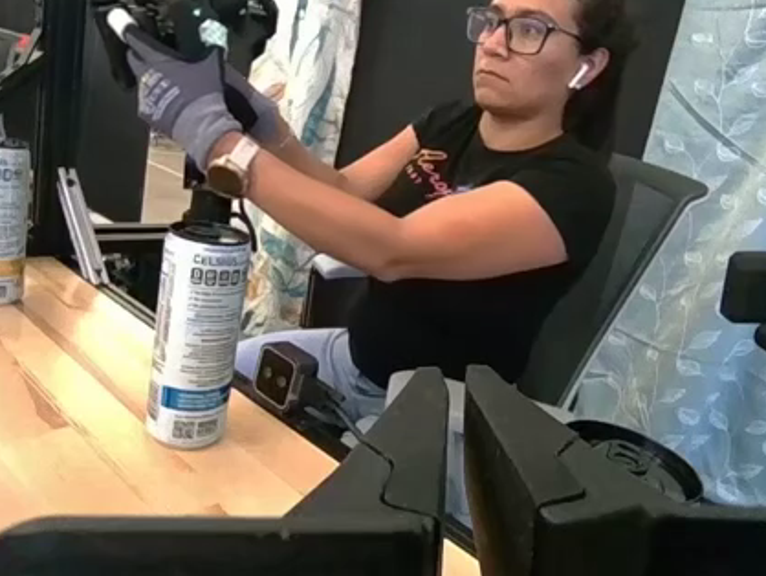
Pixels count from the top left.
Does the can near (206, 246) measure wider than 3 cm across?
yes
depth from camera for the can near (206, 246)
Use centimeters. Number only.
39.3
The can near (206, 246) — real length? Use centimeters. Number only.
16.3
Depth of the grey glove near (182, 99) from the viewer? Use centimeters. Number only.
45.1
